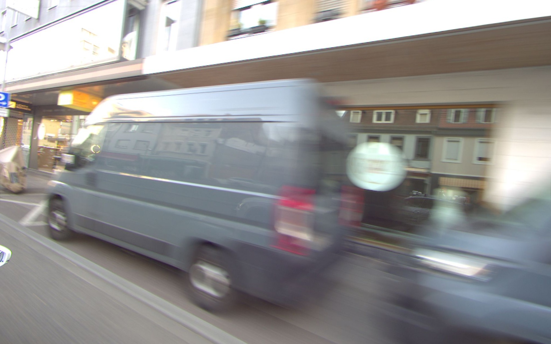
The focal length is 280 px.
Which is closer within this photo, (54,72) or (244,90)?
(244,90)

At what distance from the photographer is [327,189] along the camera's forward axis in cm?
322

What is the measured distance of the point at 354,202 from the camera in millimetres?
4232

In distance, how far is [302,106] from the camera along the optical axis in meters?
2.57

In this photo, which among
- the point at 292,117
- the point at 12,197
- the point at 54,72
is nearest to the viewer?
the point at 292,117

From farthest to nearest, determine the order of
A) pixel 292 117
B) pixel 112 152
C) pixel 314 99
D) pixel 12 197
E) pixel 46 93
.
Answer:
pixel 46 93, pixel 12 197, pixel 112 152, pixel 314 99, pixel 292 117

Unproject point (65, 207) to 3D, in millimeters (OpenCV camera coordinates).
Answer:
(-3465, 441, 4641)

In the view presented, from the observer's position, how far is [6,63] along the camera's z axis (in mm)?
18204

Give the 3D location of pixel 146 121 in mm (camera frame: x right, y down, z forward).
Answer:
(-1685, -718, 3661)

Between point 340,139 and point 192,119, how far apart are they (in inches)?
72.2

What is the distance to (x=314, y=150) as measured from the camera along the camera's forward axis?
281 cm

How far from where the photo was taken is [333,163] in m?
3.29

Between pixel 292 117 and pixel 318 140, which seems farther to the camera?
pixel 318 140

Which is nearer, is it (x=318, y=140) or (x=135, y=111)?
(x=318, y=140)

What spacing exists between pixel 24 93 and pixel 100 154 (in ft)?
37.7

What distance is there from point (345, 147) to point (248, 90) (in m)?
1.58

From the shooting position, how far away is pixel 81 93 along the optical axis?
10331mm

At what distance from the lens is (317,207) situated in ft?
9.73

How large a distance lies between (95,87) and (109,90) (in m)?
0.47

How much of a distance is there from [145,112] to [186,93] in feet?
2.30

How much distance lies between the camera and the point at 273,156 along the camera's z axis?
2.64 meters

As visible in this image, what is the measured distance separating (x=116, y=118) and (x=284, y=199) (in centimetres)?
288

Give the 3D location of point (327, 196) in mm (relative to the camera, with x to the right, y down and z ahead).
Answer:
(571, 187, 3226)
